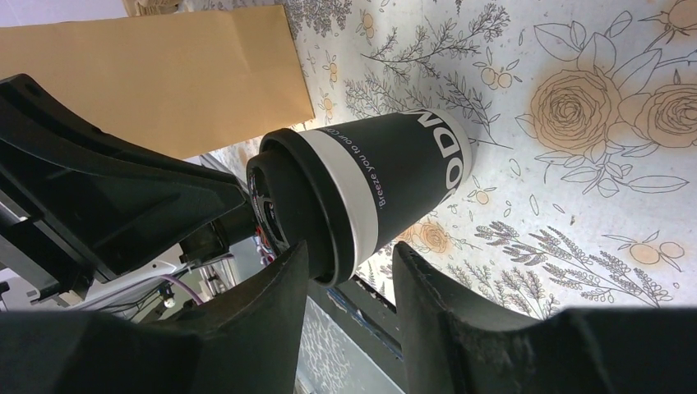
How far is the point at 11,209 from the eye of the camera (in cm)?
15.6

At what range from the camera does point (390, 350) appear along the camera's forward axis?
416 mm

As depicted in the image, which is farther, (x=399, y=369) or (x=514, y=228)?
(x=399, y=369)

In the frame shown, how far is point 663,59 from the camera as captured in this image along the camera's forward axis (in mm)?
141

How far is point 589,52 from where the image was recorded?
0.522 ft

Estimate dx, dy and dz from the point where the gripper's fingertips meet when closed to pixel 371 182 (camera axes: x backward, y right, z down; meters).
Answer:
(-0.023, 0.010, -0.027)

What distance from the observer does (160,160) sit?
0.202 meters

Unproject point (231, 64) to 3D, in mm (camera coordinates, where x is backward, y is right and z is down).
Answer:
(-309, -105, -120)

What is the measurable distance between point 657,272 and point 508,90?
0.382ft

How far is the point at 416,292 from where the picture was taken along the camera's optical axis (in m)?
0.089

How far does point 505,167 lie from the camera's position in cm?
21.4

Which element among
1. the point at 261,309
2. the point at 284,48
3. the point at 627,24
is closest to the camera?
the point at 261,309

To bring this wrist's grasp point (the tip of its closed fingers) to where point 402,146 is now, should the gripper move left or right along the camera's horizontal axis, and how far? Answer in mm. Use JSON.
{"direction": "right", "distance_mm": 28}

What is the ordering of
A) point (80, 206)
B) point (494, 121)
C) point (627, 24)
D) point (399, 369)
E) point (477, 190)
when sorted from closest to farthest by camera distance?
point (627, 24) < point (80, 206) < point (494, 121) < point (477, 190) < point (399, 369)

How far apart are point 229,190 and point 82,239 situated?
0.245 ft

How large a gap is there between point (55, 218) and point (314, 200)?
0.397 ft

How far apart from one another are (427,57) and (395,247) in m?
0.147

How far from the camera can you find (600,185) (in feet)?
0.577

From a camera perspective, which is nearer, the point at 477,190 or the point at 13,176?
the point at 13,176

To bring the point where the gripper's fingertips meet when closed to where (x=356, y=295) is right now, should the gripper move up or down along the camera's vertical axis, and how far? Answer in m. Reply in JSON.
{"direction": "down", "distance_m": 0.099}

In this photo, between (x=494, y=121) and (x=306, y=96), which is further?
(x=306, y=96)

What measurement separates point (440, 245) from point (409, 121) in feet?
0.385

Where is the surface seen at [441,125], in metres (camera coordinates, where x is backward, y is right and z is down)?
(-0.218, 0.055, -0.047)

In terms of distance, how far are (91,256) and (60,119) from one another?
7.1cm

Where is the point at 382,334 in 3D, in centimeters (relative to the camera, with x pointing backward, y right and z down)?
(-42.2, 3.6, 15.9)

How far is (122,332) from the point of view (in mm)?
34

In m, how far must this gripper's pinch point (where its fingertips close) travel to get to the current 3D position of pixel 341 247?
0.015
